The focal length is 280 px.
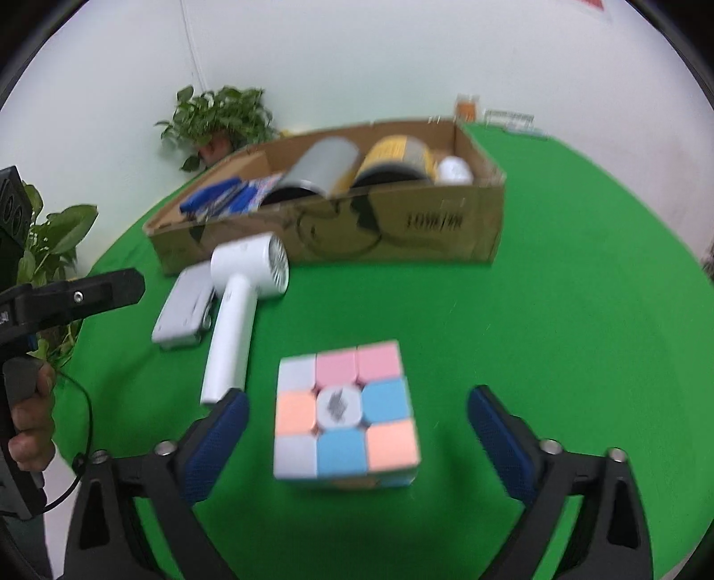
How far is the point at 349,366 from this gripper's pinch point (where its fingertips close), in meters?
0.011

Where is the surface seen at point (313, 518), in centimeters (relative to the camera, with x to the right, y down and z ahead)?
(-2.4, 11.6, 12.2)

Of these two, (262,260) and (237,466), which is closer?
(237,466)

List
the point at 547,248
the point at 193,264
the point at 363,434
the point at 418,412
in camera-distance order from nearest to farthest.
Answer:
the point at 363,434
the point at 418,412
the point at 547,248
the point at 193,264

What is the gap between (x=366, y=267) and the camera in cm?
25.9

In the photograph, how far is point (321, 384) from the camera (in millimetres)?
125

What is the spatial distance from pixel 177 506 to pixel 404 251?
24.6 cm

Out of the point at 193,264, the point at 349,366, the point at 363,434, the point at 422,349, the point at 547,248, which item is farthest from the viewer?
the point at 193,264

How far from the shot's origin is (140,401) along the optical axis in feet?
0.638

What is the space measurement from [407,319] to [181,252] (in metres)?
0.288

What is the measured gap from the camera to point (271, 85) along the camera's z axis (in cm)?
79.4

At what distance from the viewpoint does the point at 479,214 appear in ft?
0.676

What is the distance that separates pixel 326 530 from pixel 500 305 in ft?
0.653

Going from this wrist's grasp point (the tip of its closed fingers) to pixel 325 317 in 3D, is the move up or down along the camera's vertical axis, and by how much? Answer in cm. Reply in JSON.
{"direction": "up", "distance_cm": 3.1}

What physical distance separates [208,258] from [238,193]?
113mm

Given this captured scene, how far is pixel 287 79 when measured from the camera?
0.772 m

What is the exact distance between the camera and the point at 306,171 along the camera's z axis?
24.4cm

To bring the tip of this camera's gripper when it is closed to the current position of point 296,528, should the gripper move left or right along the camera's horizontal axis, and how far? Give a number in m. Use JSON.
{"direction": "left", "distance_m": 0.035}

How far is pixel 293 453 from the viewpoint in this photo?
10.4 cm

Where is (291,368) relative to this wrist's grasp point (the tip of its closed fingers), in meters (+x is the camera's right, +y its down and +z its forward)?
(-0.034, -0.008, 0.006)

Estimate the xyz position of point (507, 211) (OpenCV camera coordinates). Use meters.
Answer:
(0.187, -0.123, 0.290)

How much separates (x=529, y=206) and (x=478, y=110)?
2.458 ft

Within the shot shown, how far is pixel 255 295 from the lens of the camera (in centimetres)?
23.0

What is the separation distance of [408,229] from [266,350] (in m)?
0.157

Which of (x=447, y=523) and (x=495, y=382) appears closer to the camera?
(x=447, y=523)

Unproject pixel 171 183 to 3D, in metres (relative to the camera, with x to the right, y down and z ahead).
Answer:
(-0.732, -0.506, 0.828)

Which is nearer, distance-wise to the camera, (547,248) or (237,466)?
(237,466)
